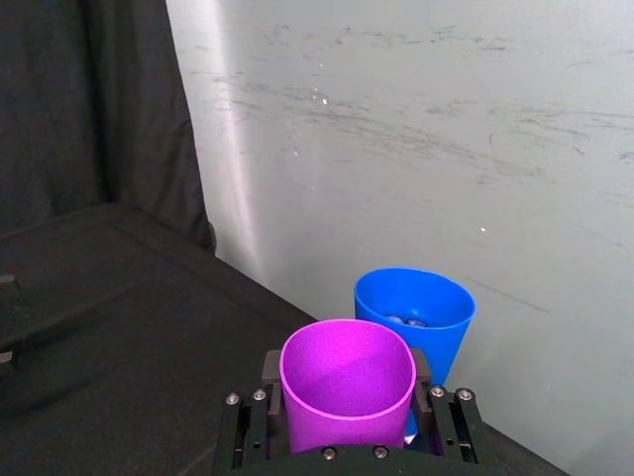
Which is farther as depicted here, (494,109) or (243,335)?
(494,109)

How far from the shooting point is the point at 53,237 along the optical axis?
0.644 m

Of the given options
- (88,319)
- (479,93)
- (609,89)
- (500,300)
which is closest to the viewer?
(609,89)

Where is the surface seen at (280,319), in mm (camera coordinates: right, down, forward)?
(-42, 96, 463)

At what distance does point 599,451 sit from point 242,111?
893mm

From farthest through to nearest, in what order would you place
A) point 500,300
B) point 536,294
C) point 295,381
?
point 500,300 > point 536,294 > point 295,381

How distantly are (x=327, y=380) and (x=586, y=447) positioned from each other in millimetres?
609

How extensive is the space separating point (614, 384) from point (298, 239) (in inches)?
24.36

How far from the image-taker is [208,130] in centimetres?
102.8

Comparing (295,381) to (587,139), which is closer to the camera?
(295,381)

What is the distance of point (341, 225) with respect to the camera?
78.2 centimetres

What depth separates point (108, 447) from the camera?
323 millimetres

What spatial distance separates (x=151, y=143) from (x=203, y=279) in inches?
15.83

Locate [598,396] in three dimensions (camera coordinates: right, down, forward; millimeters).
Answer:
(387, 216, 529)

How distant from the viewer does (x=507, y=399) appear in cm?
64.1

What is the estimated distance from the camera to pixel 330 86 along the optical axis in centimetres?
67.2

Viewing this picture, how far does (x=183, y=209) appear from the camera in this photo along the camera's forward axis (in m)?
0.853

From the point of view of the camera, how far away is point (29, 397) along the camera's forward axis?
14.50 inches

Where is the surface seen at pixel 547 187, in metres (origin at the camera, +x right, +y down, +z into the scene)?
(0.286, -0.063, 0.479)

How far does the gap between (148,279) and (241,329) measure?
17.9 centimetres

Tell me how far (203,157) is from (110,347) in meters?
0.768

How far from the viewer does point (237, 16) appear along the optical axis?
0.782 meters
